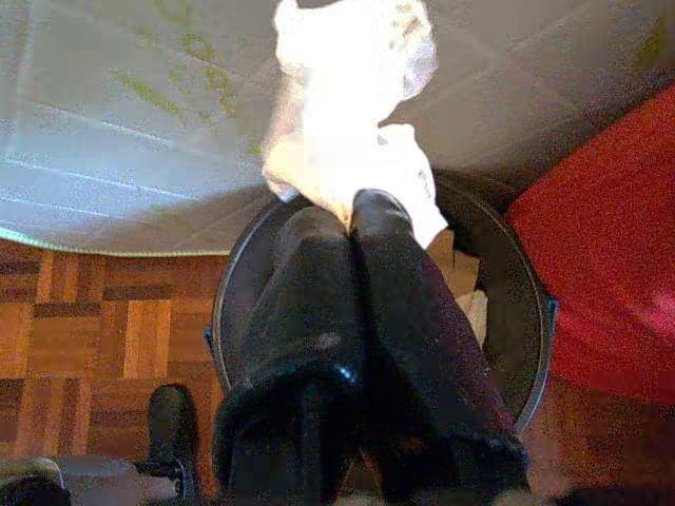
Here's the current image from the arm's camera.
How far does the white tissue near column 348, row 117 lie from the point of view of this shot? 12 cm.
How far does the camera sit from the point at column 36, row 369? 69 cm.
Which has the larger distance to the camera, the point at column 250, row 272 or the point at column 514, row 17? The point at column 250, row 272.
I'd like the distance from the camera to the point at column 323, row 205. 10 cm.
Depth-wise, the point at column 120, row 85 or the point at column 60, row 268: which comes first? The point at column 120, row 85.
